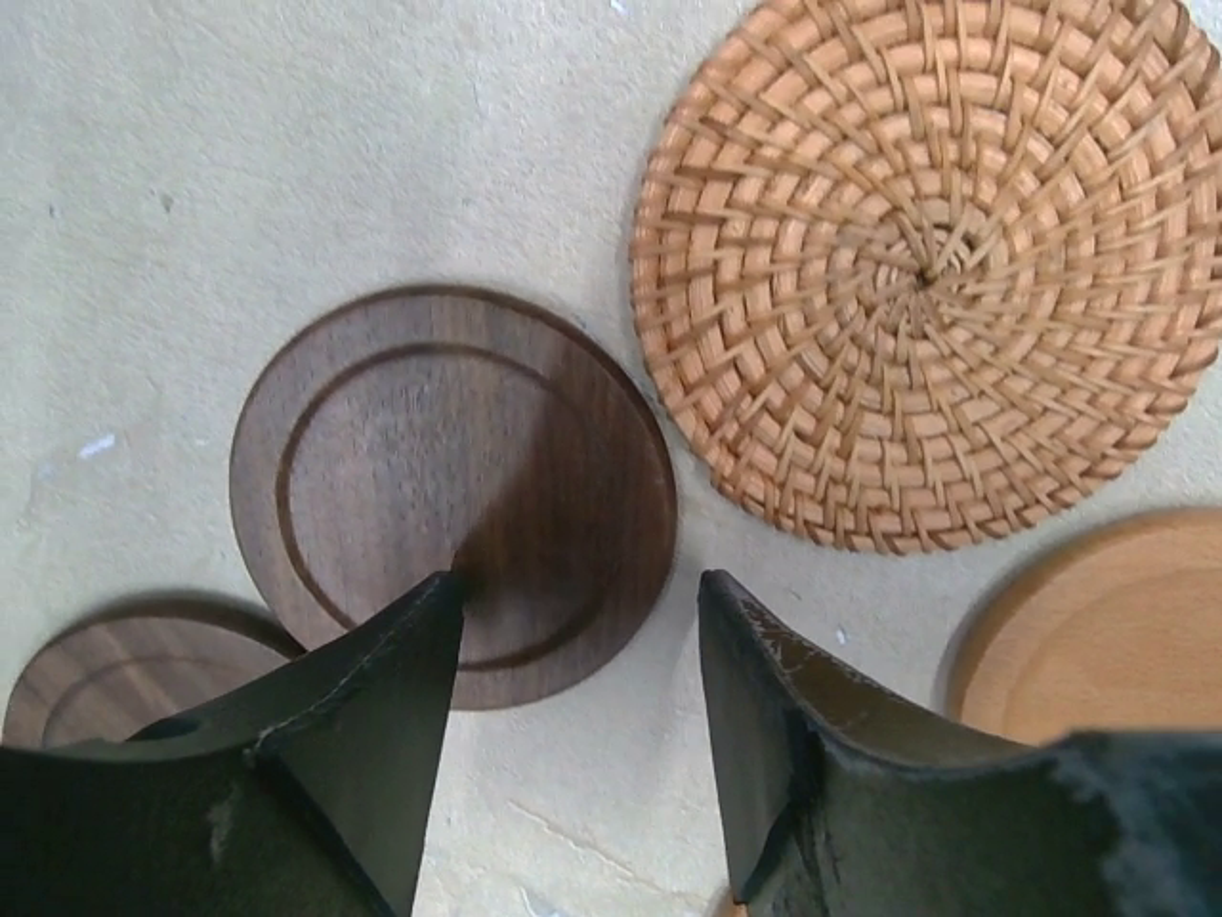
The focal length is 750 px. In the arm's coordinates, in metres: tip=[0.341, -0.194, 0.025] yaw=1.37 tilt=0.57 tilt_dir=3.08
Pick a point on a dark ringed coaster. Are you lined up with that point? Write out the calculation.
Dark ringed coaster: pixel (453, 488)
Where the gripper would land: (581, 583)
Offset right in the picture ~ -0.025 m
Offset up in the picture ~ 0.019 m
Picture right, in the arm's axes = (cos(yaw), sin(yaw)) = (cos(1.37), sin(1.37)) = (0.199, 0.980)
Picture up, in the arm's axes = (-sin(yaw), cos(yaw)) = (-0.980, 0.199)
Move = offset right * picture right + offset up * picture up = -0.025 * (0.199, 0.980) + 0.019 * (-0.980, 0.199) = (-0.024, -0.021) m
Target = tip + move = (0.341, -0.194) + (-0.024, -0.021) = (0.317, -0.215) m
Length of the move = sqrt((-0.024)**2 + (-0.021)**2) = 0.032 m
Lined up (within 0.02 m)? 0.032 >= 0.02, so no
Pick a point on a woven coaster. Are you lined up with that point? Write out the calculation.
Woven coaster: pixel (936, 268)
Where the gripper would land: (581, 583)
Offset right in the picture ~ 0.064 m
Offset up in the picture ~ 0.063 m
Picture right, in the arm's axes = (cos(yaw), sin(yaw)) = (cos(1.37), sin(1.37)) = (0.199, 0.980)
Picture up, in the arm's axes = (-sin(yaw), cos(yaw)) = (-0.980, 0.199)
Move = offset right * picture right + offset up * picture up = 0.064 * (0.199, 0.980) + 0.063 * (-0.980, 0.199) = (-0.049, 0.075) m
Target = tip + move = (0.341, -0.194) + (-0.049, 0.075) = (0.292, -0.119) m
Length of the move = sqrt((-0.049)**2 + 0.075**2) = 0.090 m
Lined up (within 0.02 m)? 0.090 >= 0.02, so no
